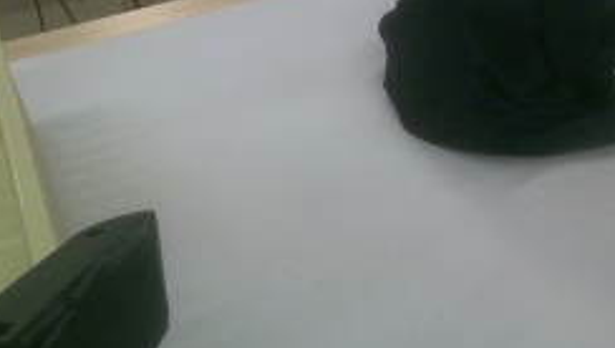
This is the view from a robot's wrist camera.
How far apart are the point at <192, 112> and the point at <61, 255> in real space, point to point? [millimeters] 249 millimeters
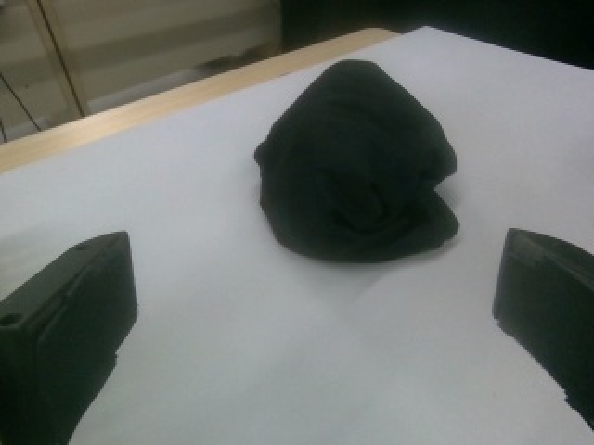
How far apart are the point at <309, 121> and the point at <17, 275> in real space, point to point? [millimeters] 216 millimeters
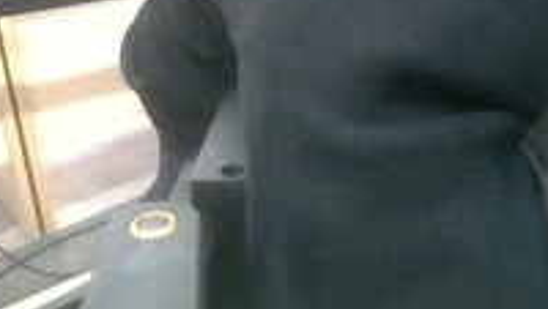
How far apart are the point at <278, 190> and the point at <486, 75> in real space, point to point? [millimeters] 30 millimeters
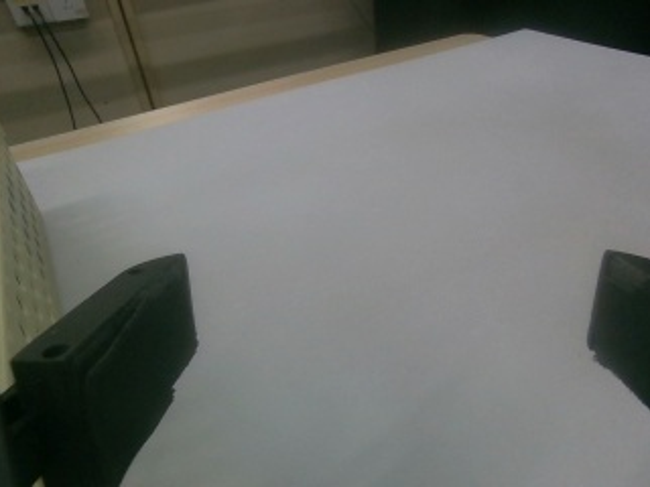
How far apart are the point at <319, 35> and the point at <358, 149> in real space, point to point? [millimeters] 1500 millimeters
